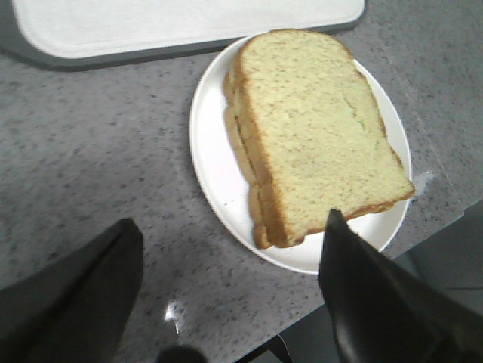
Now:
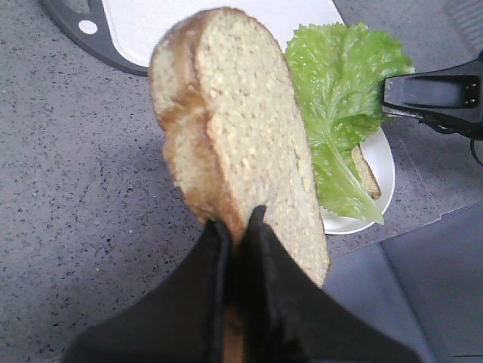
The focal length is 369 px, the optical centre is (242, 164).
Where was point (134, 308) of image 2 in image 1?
on the gripper
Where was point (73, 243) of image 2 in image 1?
out of view
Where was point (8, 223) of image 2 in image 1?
out of view
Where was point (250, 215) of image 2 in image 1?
moved
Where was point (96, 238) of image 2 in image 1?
hidden
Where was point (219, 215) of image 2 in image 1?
moved
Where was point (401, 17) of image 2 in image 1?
out of view
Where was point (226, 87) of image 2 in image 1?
moved
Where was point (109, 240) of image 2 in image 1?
hidden
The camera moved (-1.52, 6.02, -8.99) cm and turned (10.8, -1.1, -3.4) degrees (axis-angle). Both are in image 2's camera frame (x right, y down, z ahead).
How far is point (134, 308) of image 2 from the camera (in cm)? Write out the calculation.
Match in image 1: it moves with the camera, so can't triangulate
Depth: about 7.0 cm
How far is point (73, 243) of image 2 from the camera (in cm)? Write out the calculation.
Match in image 1: out of view, so can't triangulate
Depth: about 25.4 cm
